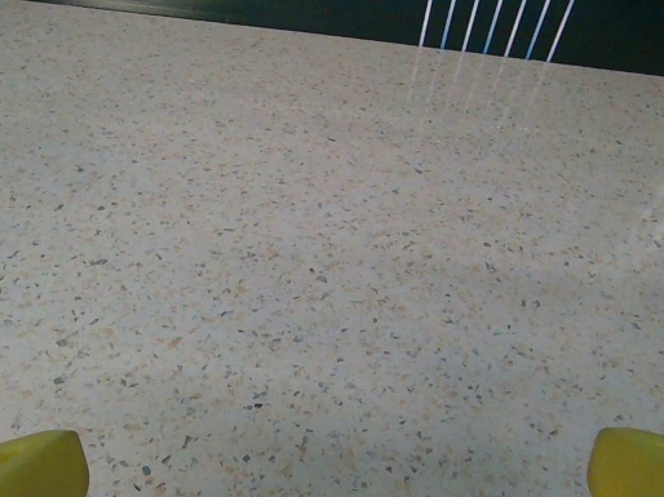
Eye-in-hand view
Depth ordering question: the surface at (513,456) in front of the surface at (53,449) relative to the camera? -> No
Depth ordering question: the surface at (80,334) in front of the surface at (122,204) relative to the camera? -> Yes
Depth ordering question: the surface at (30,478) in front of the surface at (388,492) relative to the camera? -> Yes
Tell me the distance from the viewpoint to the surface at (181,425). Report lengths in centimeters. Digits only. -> 17.7
